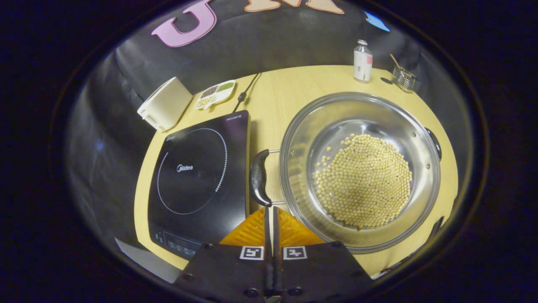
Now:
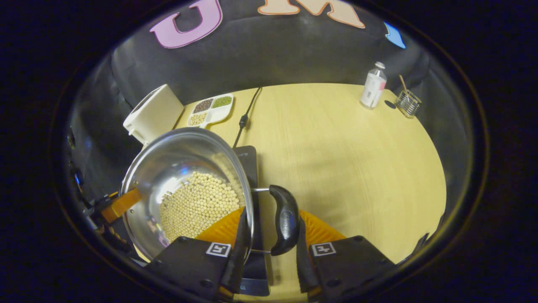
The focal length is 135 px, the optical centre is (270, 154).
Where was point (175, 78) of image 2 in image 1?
[182, 71]
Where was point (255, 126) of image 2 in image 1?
[254, 102]
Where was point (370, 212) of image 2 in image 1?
[369, 173]
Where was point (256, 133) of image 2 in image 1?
[253, 107]
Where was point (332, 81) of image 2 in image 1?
[327, 63]
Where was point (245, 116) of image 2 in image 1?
[244, 93]
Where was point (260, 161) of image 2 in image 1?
[254, 126]
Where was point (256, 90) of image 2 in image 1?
[256, 75]
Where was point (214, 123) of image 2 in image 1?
[218, 103]
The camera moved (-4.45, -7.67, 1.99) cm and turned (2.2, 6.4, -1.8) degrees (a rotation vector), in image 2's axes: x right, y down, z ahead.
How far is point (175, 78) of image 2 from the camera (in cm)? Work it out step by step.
In image 1: (182, 71)
Lens distortion: too large to triangulate
Depth by eye ≈ 31.7 cm
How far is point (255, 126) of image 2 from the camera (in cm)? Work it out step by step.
In image 1: (254, 102)
Lens distortion: too large to triangulate
Depth by eye ≈ 34.0 cm
